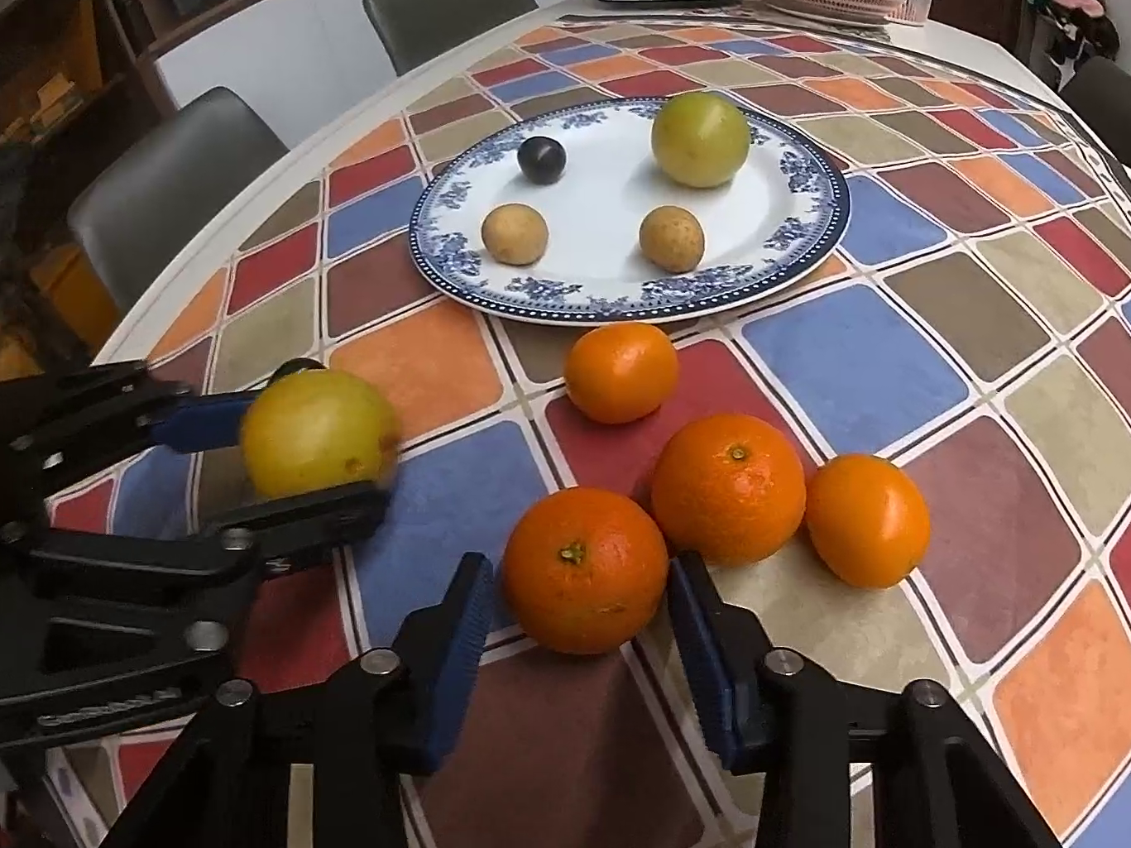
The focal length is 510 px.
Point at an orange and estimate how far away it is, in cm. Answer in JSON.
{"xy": [586, 567], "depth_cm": 10.7}
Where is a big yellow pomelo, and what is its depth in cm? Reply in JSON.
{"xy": [317, 433], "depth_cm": 12.5}
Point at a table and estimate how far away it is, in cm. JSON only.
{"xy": [986, 321], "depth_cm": 16.2}
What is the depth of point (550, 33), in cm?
50.4
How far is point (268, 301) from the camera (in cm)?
24.5
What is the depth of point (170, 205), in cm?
53.8
